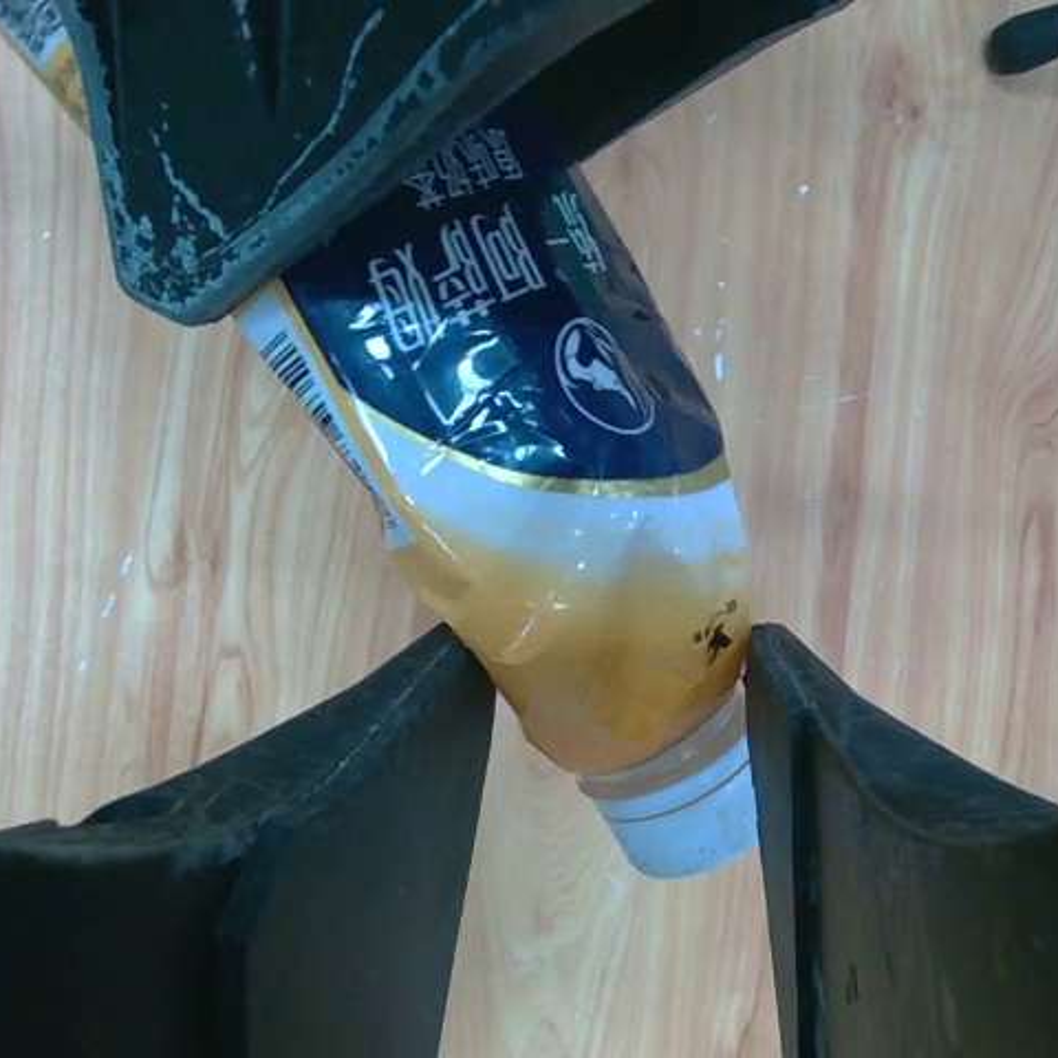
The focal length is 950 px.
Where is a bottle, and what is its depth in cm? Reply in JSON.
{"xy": [459, 331], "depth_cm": 11.4}
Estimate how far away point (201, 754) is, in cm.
25.1
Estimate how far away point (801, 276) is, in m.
0.323
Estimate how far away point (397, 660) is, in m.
0.123
